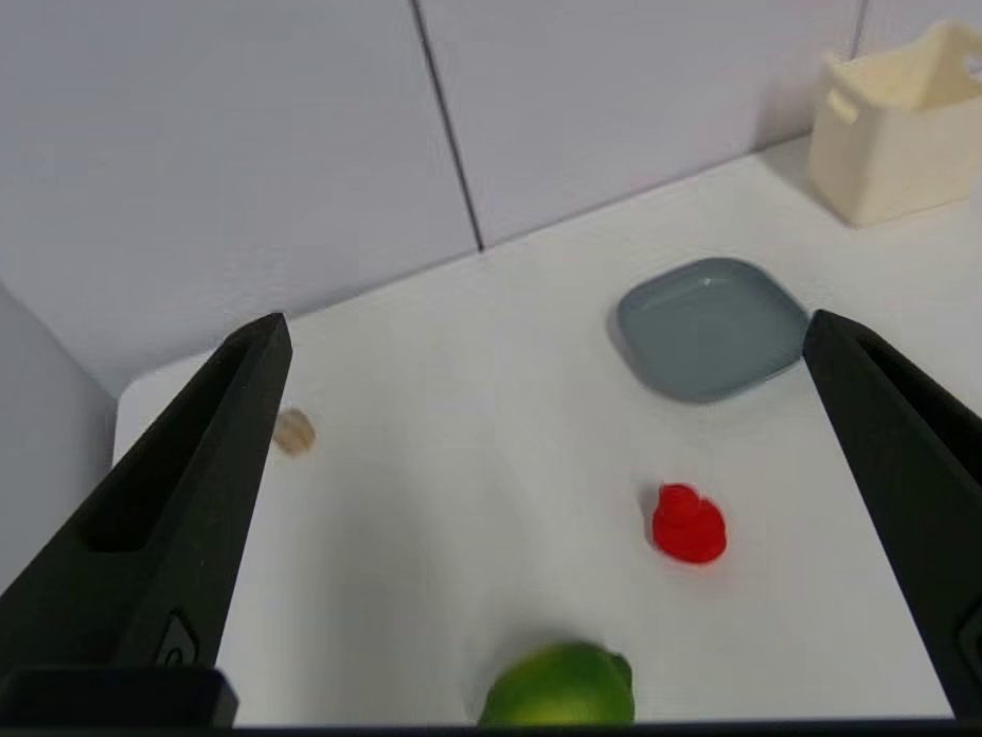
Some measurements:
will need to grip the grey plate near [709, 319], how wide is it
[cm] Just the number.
13.4
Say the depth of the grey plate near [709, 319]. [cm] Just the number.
56.2
